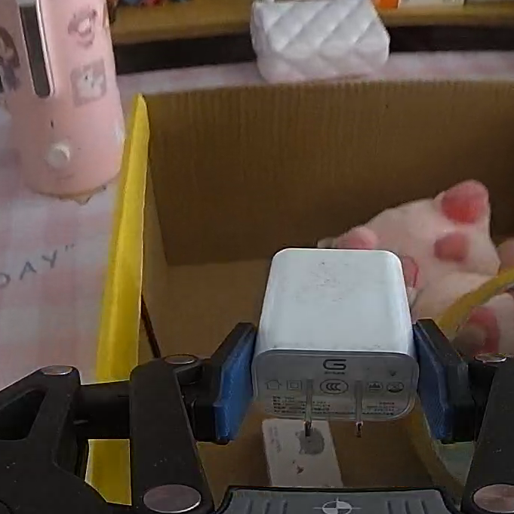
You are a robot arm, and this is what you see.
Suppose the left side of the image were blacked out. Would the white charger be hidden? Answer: no
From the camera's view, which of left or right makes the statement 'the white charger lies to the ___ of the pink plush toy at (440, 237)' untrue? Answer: right
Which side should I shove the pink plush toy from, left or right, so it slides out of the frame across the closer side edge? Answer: left
